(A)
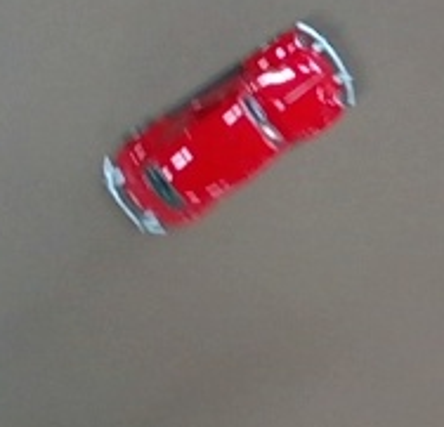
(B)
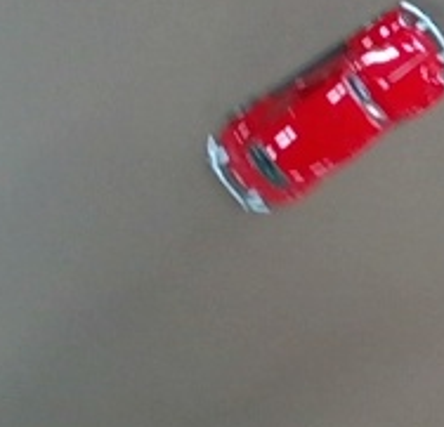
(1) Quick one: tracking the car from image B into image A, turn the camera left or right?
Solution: left
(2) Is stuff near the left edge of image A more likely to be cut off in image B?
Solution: no
